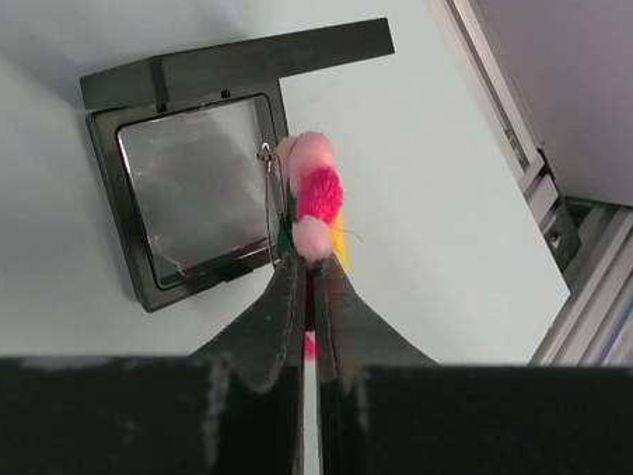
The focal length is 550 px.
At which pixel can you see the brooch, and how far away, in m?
[314, 198], 0.141 m

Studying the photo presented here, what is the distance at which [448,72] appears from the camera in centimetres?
26.5

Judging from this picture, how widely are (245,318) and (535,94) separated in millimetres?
305

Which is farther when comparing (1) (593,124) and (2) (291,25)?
(1) (593,124)

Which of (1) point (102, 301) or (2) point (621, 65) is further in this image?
(2) point (621, 65)

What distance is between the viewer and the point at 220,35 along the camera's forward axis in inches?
7.56

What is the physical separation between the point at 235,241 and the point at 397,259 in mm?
92

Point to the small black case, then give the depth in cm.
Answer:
[121,208], 17.9 cm

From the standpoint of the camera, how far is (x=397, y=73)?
24.5cm

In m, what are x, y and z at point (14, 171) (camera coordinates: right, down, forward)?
(-0.091, -0.020, 0.163)

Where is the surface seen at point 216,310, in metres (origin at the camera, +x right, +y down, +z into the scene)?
(-0.039, 0.028, 0.213)

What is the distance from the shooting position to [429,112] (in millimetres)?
261

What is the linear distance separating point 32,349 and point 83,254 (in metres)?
0.03

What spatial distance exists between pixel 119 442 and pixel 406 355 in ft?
0.18

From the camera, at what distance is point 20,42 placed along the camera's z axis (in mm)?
157

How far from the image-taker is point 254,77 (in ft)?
0.41

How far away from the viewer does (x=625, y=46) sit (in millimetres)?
290

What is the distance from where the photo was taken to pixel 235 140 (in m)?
0.20

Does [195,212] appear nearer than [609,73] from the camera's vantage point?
Yes
